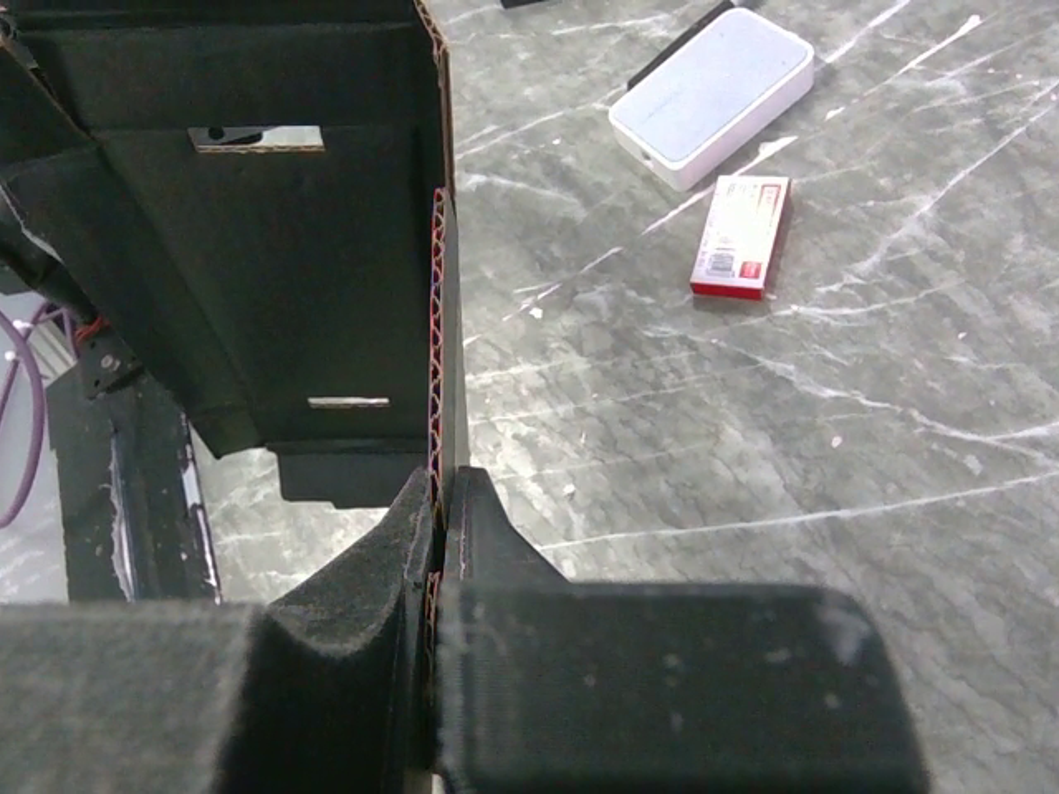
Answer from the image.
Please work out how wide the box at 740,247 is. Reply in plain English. The physical width of the box at 740,247 comes out to 3.9 centimeters.
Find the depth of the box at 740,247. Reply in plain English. By my estimate, the box at 740,247 is 37.7 centimeters from the camera.
